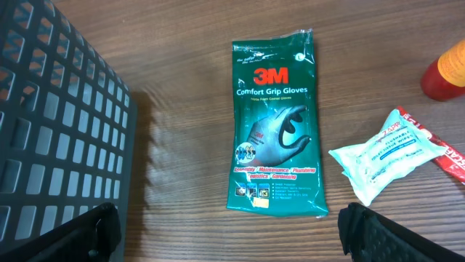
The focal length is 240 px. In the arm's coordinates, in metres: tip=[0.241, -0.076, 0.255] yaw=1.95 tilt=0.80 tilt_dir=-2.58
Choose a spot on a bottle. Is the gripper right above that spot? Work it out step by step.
Bottle: at (443, 79)
Where the gripper would land: (264, 214)
Offset right in the image ≈ 0.242 m
Offset up in the image ≈ 0.170 m
Image right, in the arm's axes = (cos(yaw), sin(yaw)) = (cos(1.95), sin(1.95)) = (-0.370, 0.929)
Image up, in the arm's axes = (-sin(yaw), cos(yaw)) = (-0.929, -0.370)
Move = offset right × image right + offset up × image up = 0.242 × (-0.370, 0.929) + 0.170 × (-0.929, -0.370) = (-0.247, 0.162) m
Target = tip + move = (0.241, -0.076) + (-0.247, 0.162) = (-0.006, 0.086) m
Length of the move = √((-0.247)² + 0.162²) = 0.295 m
Lined up (within 0.02 m)? 0.295 ≥ 0.02, so no
